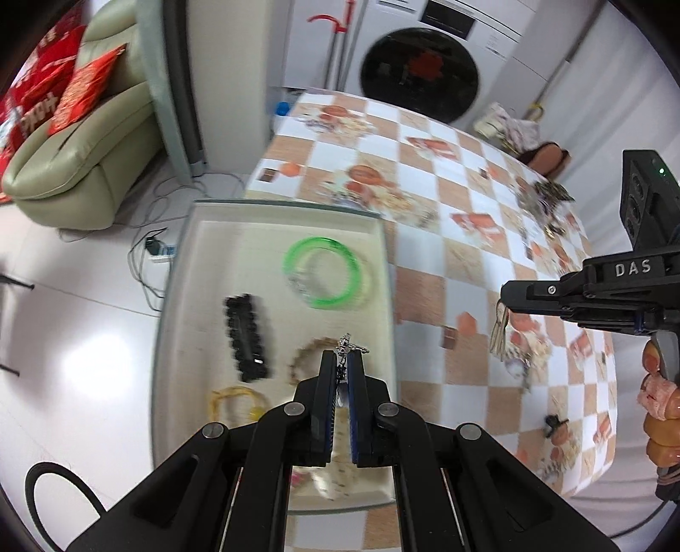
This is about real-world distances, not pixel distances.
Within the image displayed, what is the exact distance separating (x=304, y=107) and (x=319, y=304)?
0.375 meters

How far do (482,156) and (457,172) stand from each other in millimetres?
121

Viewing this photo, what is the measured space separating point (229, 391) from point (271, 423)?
161 millimetres

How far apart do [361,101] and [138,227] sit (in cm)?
95.1

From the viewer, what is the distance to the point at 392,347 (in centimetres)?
22.6

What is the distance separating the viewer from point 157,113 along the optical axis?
56.0cm

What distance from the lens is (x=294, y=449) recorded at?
0.219ft

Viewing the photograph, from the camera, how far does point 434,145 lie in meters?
0.414

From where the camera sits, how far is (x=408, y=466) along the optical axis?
0.172 ft

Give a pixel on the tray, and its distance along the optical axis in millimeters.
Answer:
(204, 221), 264 millimeters

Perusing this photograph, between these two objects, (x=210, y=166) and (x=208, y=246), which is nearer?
(x=208, y=246)

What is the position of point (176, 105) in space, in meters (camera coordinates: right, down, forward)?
(-0.556, -0.619, 0.576)

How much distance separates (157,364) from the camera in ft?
0.571

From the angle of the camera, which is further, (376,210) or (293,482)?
(376,210)

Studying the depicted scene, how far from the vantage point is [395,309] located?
275mm

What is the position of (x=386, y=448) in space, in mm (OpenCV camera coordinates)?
(13, 46, 66)

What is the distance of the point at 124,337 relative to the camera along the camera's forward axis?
661mm

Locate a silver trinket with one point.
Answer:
(347, 344)

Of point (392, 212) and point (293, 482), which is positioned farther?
point (392, 212)
